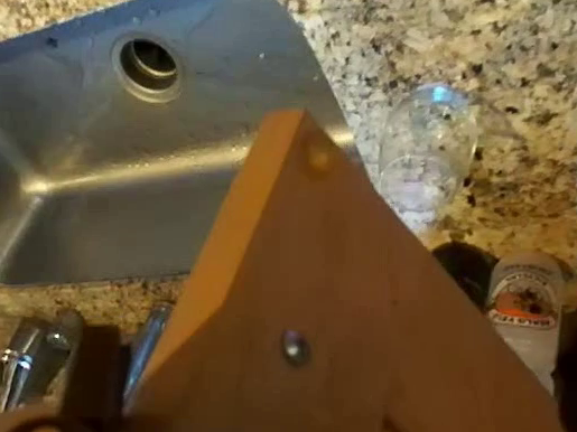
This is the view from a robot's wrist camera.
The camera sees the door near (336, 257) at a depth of 214 mm.
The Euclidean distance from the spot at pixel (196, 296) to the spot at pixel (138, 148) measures 1212 mm.
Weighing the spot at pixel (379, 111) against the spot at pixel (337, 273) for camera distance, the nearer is the spot at pixel (337, 273).
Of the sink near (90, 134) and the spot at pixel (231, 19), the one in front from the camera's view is the spot at pixel (231, 19).
